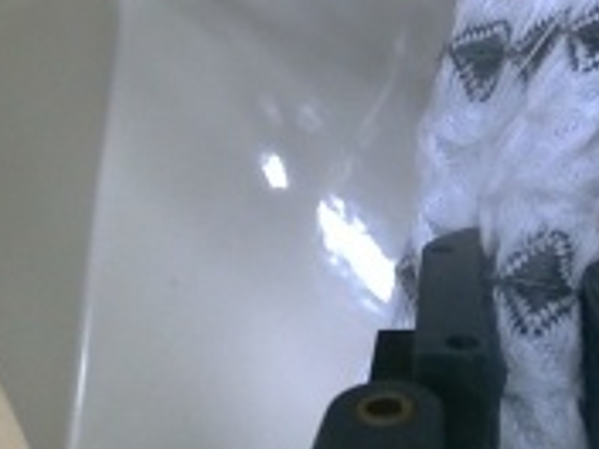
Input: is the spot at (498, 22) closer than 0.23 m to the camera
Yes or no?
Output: Yes.
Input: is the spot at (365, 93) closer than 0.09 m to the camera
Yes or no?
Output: No.
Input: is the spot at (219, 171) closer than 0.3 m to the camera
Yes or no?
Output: Yes.
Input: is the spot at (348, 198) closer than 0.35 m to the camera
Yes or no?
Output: Yes.
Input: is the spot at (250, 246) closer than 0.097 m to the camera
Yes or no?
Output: No.
